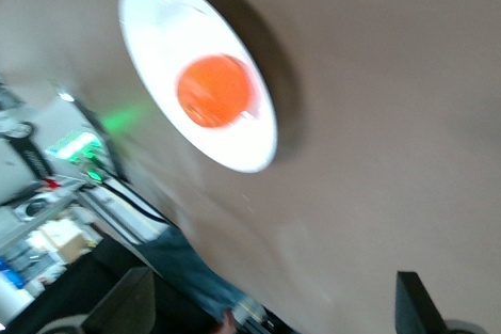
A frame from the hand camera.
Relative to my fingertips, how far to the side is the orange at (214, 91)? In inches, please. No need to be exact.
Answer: left 3 inches
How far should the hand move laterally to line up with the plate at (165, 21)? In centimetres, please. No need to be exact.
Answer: left 13 centimetres
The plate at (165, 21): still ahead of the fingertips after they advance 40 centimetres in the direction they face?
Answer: no
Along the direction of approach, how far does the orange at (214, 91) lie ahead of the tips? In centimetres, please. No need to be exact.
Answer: 23 centimetres
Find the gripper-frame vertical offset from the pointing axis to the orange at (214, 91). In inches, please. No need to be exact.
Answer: up 3 inches
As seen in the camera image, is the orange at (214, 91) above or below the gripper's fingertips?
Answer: above
